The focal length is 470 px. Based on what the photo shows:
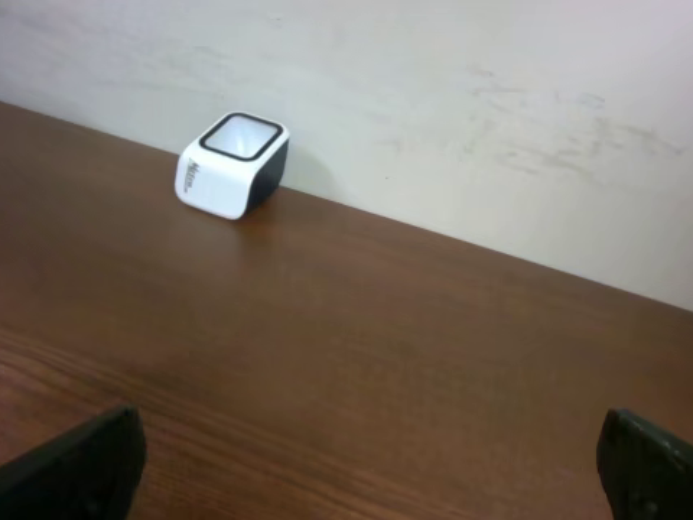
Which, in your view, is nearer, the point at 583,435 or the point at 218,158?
the point at 583,435

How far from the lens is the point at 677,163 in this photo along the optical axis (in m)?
0.512

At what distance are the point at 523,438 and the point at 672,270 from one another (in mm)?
382

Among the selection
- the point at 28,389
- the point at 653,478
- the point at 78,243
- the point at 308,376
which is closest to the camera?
the point at 653,478

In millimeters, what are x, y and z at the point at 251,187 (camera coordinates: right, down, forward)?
(-102, -80, 518)

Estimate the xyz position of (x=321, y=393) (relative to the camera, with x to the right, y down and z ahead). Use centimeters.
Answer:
(-1.8, 9.6, 33.7)

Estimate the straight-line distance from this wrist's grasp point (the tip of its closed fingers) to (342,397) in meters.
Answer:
0.250

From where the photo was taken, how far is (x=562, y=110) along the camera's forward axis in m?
0.520

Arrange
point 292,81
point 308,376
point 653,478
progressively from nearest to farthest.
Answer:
point 653,478 < point 308,376 < point 292,81

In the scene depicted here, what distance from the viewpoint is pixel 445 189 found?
598 millimetres

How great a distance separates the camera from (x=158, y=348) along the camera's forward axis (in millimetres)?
343

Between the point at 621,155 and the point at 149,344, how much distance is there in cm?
52.7

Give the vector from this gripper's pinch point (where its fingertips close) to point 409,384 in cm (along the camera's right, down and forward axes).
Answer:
(4.5, 6.3, 26.8)

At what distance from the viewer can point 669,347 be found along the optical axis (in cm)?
49.7

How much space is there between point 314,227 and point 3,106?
1.644 feet

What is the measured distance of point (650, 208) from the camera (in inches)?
21.33

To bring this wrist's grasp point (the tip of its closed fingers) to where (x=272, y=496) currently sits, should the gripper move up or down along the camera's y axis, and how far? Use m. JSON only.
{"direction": "down", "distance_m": 0.097}

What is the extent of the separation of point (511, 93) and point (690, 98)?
0.188 meters

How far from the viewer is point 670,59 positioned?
471mm

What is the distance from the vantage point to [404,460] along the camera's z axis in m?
0.301

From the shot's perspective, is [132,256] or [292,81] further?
[292,81]

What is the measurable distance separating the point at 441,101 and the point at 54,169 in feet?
1.500

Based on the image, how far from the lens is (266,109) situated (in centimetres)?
61.3

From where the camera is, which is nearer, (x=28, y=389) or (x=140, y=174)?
(x=28, y=389)

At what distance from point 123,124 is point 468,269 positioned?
0.518 meters

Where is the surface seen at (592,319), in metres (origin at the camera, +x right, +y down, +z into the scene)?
(0.279, 0.068, 0.514)

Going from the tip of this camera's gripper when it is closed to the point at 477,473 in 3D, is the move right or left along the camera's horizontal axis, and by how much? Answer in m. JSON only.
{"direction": "right", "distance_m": 0.082}
